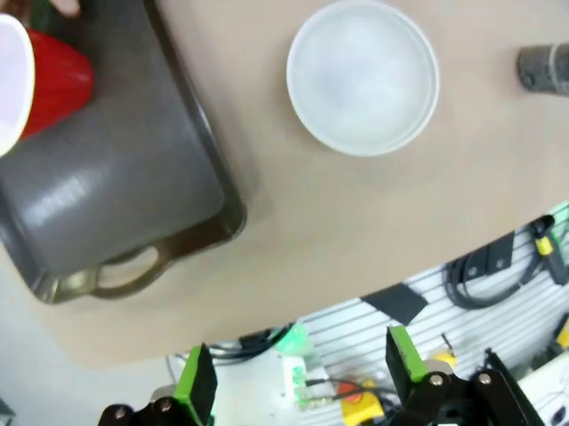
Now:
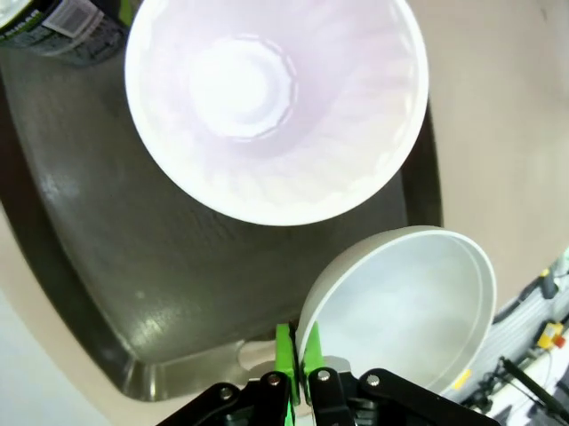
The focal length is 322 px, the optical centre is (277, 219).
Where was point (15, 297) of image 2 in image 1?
out of view
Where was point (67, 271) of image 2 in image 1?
out of view
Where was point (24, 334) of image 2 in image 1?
out of view
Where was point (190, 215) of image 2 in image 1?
[39, 165]
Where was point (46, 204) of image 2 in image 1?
out of view
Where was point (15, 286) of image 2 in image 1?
out of view
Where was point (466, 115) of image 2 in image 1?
[277, 40]
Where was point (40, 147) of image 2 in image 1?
out of view
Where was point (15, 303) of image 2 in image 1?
out of view
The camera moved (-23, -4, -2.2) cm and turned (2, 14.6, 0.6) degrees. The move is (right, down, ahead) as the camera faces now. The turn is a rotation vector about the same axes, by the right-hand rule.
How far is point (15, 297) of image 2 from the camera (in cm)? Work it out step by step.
In image 1: out of view, so can't triangulate
Estimated depth ≈ 18.1 cm
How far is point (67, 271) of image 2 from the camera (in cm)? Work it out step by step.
In image 1: out of view, so can't triangulate
Estimated depth ≈ 18.8 cm
